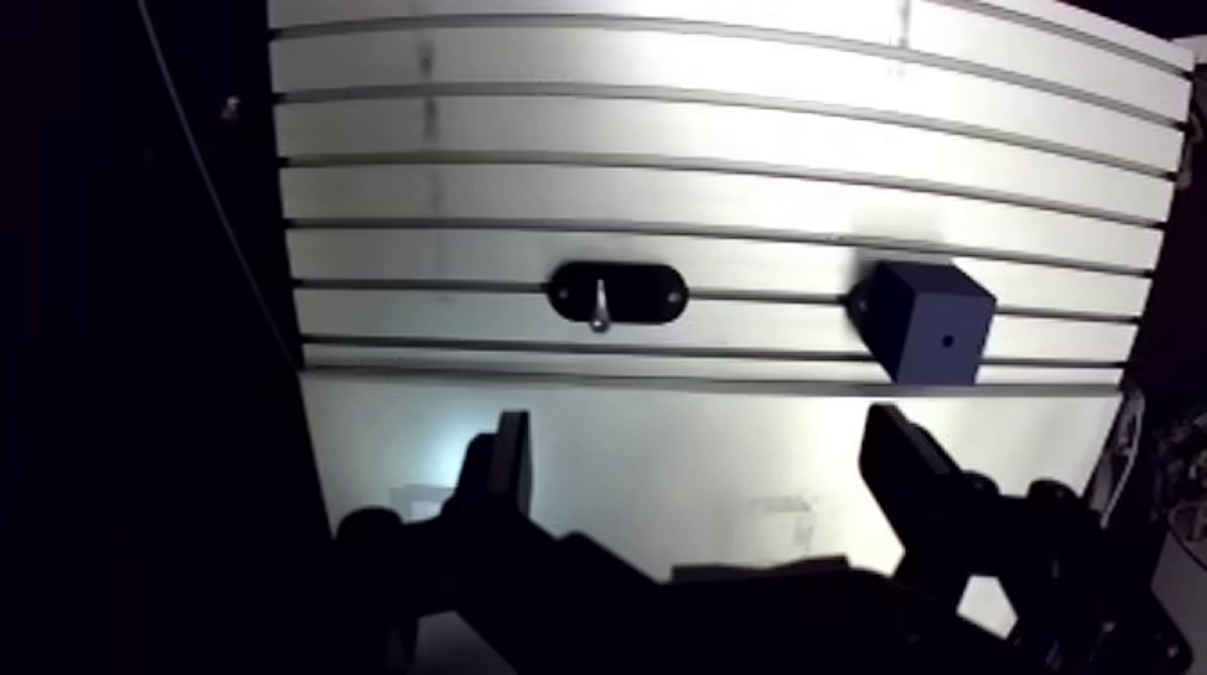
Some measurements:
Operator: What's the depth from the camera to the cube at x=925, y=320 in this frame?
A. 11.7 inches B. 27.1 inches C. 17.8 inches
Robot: C. 17.8 inches
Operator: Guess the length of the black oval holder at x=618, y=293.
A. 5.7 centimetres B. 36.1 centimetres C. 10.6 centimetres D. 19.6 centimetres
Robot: C. 10.6 centimetres
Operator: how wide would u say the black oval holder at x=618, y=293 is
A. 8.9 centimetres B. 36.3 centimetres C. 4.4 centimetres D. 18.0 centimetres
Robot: C. 4.4 centimetres
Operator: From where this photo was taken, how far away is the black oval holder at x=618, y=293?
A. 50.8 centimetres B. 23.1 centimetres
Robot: A. 50.8 centimetres
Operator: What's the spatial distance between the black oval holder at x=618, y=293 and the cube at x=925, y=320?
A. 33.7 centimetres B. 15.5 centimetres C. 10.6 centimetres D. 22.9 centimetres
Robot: D. 22.9 centimetres
